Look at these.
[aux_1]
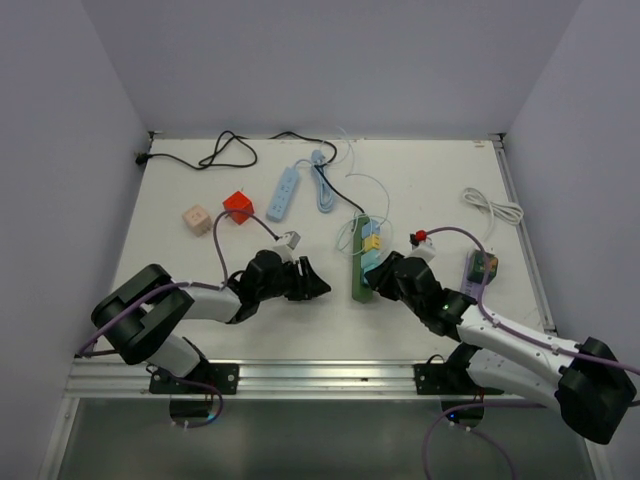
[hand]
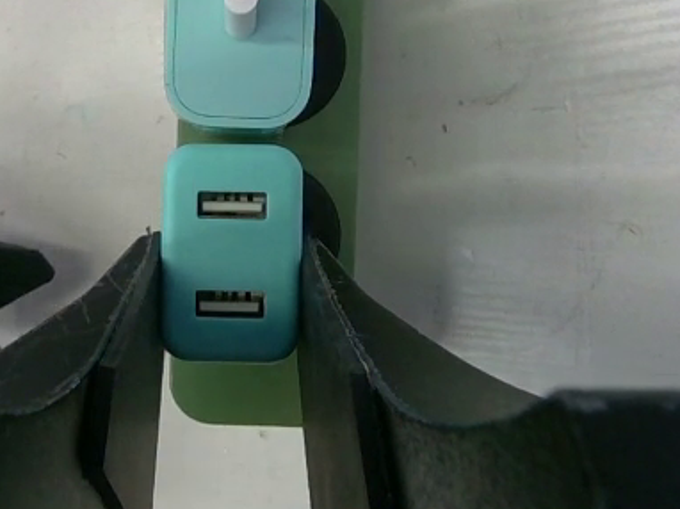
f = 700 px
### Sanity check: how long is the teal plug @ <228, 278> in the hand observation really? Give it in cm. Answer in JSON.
{"estimate_cm": 4.1}

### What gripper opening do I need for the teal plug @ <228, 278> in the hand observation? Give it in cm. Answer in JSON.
{"estimate_cm": 2.6}

